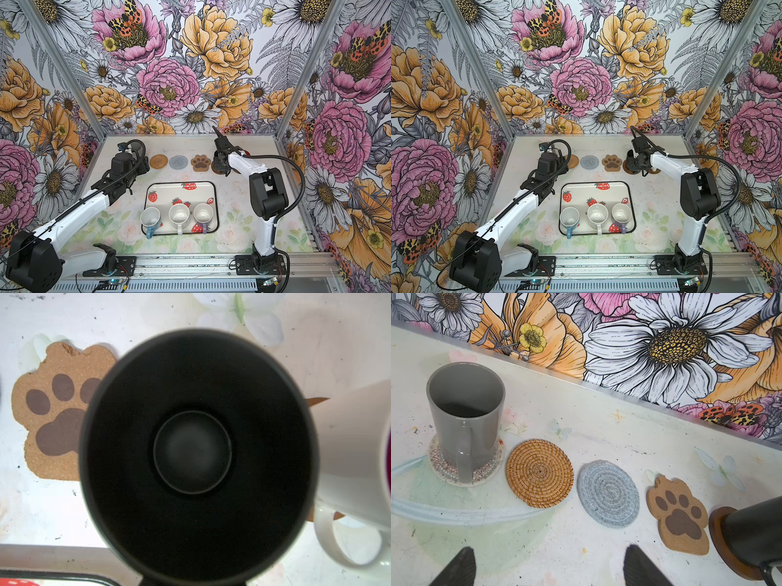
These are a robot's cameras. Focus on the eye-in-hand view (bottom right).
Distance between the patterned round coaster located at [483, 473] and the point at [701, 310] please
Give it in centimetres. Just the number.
45.0

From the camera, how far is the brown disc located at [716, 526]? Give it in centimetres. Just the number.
42.3

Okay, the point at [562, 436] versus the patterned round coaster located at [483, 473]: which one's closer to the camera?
patterned round coaster located at [483, 473]

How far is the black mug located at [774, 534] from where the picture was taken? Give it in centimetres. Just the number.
35.7

